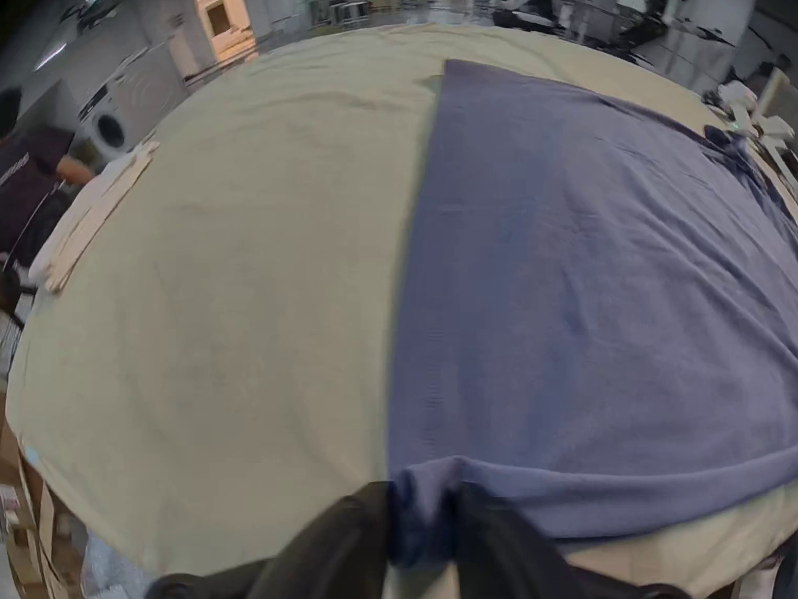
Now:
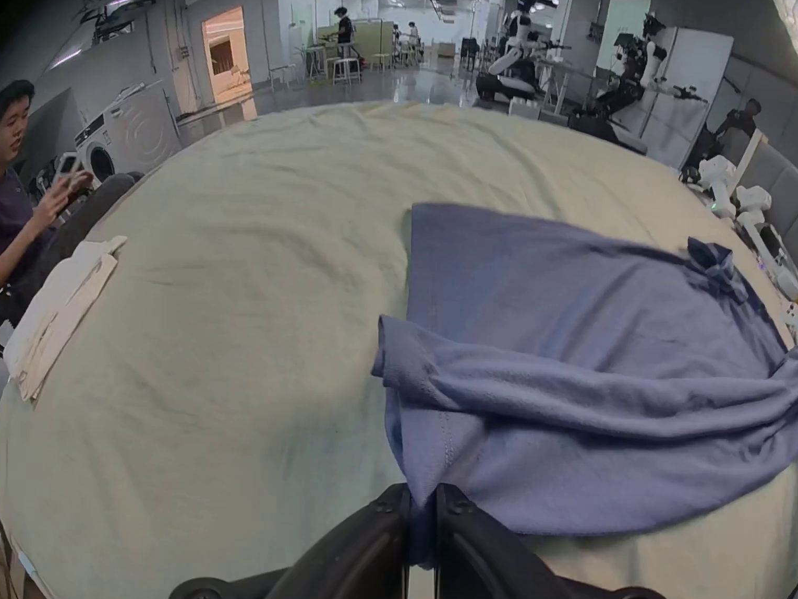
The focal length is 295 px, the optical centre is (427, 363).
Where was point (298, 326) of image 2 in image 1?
[341, 139]
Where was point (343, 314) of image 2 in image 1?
[383, 128]
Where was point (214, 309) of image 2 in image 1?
[257, 147]
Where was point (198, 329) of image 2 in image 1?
[240, 162]
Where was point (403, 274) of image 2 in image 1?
[437, 106]
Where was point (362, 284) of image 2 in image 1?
[399, 112]
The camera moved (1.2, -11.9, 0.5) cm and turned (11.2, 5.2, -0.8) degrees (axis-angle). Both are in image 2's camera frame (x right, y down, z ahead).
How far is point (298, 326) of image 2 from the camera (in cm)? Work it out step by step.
In image 1: (341, 139)
Lens distortion: too large to triangulate
Depth by eye ≈ 21.6 cm
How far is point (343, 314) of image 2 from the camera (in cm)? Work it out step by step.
In image 1: (383, 128)
Lens distortion: too large to triangulate
Depth by eye ≈ 22.3 cm
